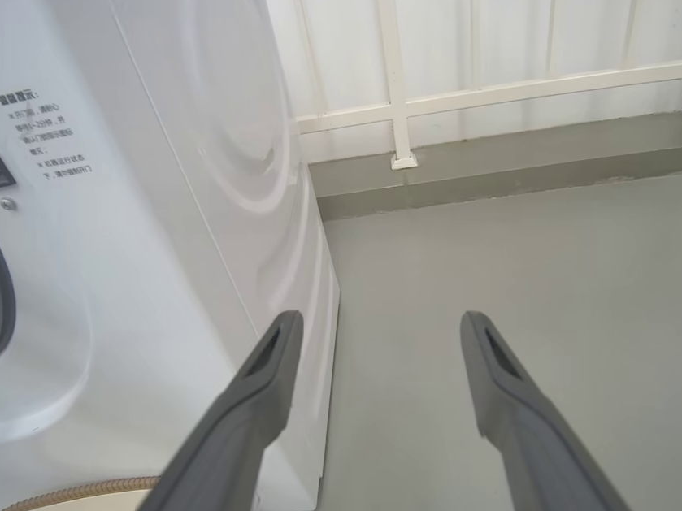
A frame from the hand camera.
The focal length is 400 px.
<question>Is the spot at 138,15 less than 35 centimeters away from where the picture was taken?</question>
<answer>Yes</answer>
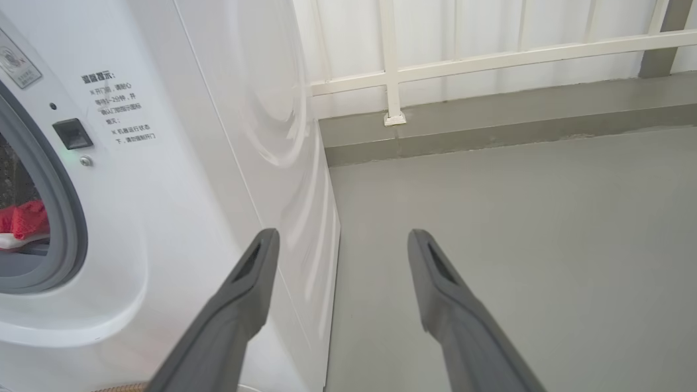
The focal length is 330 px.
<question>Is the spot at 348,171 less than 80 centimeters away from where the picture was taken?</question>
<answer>No</answer>
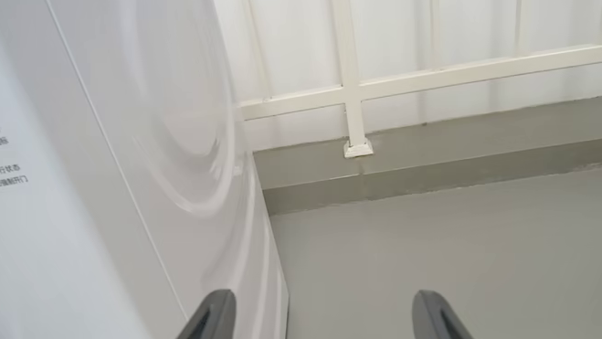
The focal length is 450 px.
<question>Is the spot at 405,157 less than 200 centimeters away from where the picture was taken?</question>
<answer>Yes</answer>
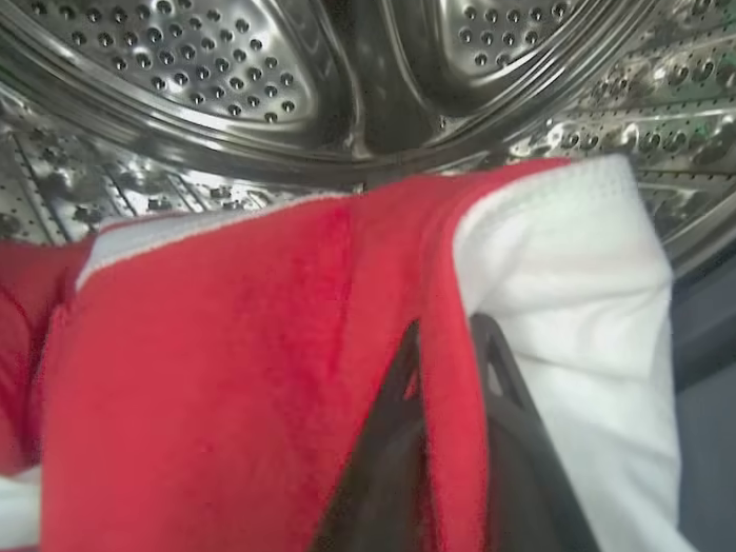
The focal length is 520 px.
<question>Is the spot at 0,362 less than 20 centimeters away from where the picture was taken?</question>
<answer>Yes</answer>
